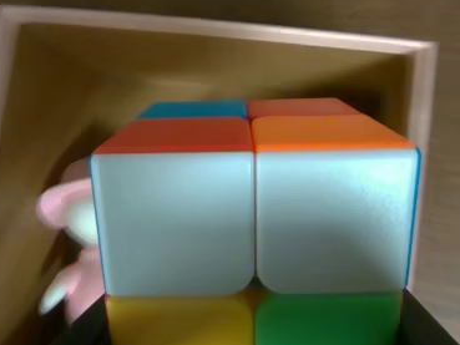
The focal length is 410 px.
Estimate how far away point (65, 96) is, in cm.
24.0
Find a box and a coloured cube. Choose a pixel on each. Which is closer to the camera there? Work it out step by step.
Box: at (79, 66), depth ≈ 24.8 cm
Coloured cube: at (338, 166), depth ≈ 5.9 cm
Depths: 5.9 < 24.8
Closer to the camera: coloured cube
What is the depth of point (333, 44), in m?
0.164
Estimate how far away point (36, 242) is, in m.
0.229
